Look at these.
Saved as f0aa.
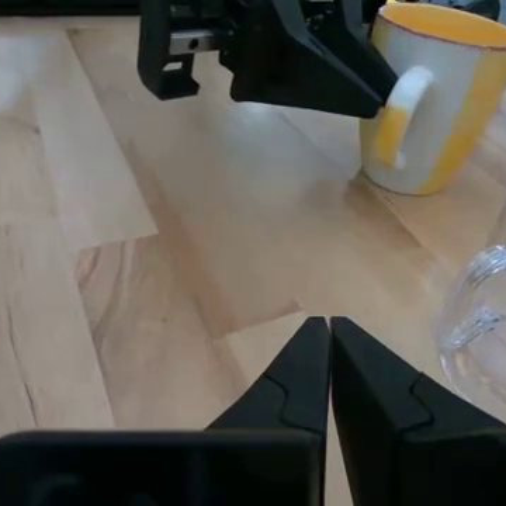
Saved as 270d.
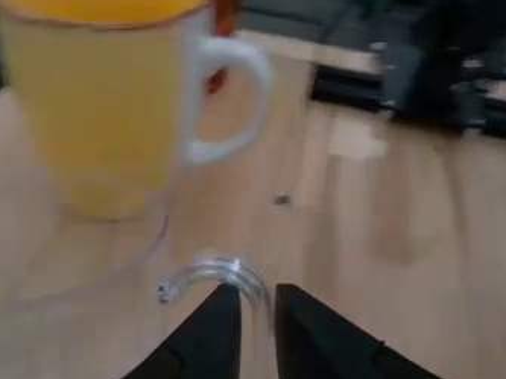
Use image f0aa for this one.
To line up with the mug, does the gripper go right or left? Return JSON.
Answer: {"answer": "right"}
